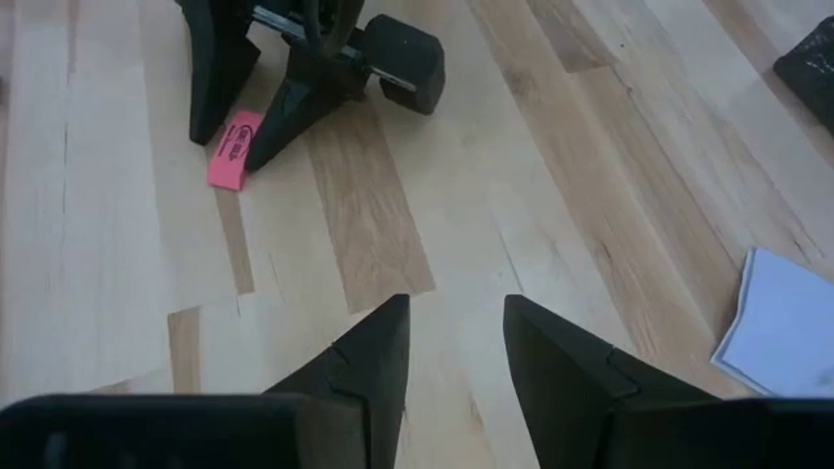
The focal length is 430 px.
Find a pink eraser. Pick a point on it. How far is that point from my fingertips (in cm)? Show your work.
Where the fingertips would meet: pixel (459, 308), depth ≈ 10.9 cm
Pink eraser: pixel (227, 173), depth ≈ 23.9 cm
Forward = object depth - fingertip depth = 23.9 - 10.9 = 13.0 cm
Right of the fingertips ≈ -11.8 cm
Down from the fingertips ≈ -5.3 cm
Distance = √(forward² + right² + down²) = √(13.0² + (-11.8)² + (-5.3)²) = 18.3 cm
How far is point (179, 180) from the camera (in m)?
0.240
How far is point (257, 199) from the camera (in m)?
0.237
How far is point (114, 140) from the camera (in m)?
0.248
